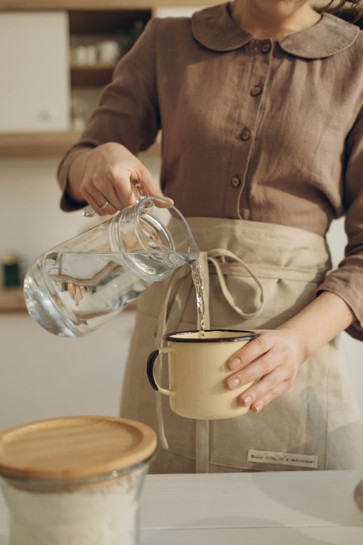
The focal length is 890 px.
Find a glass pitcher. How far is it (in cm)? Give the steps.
Location: (107, 267)
Edges: (30, 314), (184, 218)
Span in the image = √((184 − 30)² + (314 − 218)²) = 181 px
Actual span ≈ 17.3 cm
Depth = focal length × actual span / span in the image = 890 × 17.3 / 181 = 85.1 cm
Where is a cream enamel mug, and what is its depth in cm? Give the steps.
Location: (201, 373)
Edges: (198, 331), (204, 418)
Span in the image = √((204 − 198)² + (418 − 331)²) = 87 px
Actual span ≈ 8.1 cm
Depth = focal length × actual span / span in the image = 890 × 8.1 / 87 = 82.9 cm
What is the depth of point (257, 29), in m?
1.14
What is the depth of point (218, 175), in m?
1.11
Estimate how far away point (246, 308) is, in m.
1.09
